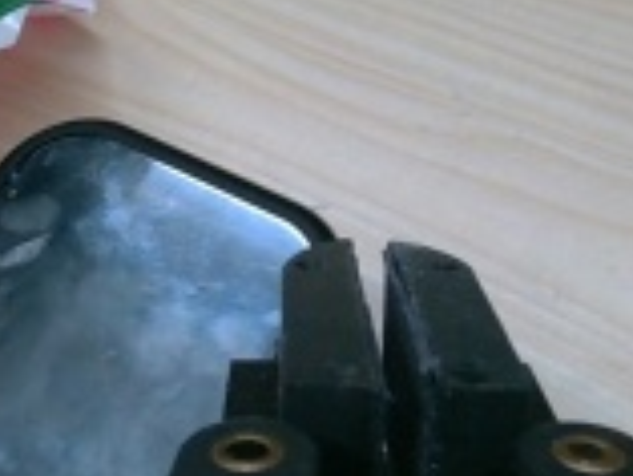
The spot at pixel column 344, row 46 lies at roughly 288 millimetres from the camera.
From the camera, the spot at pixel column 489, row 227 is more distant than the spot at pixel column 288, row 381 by 167 millimetres.
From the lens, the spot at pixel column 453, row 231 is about 246 millimetres away.
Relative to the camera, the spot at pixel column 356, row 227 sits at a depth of 251 millimetres.
